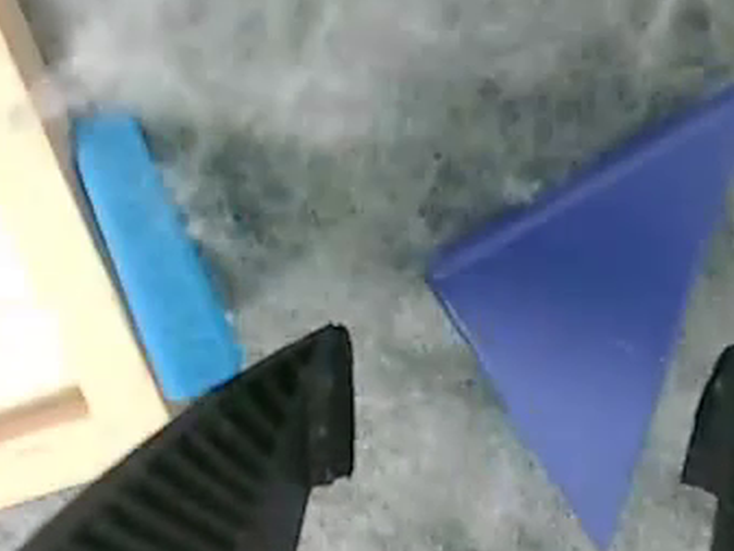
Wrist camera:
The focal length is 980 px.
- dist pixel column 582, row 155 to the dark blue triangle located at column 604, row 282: 0.017 metres
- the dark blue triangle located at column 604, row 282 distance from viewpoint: 0.130 metres
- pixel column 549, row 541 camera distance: 0.148 metres
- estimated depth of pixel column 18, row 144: 0.129 metres
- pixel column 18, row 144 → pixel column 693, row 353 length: 0.095 metres
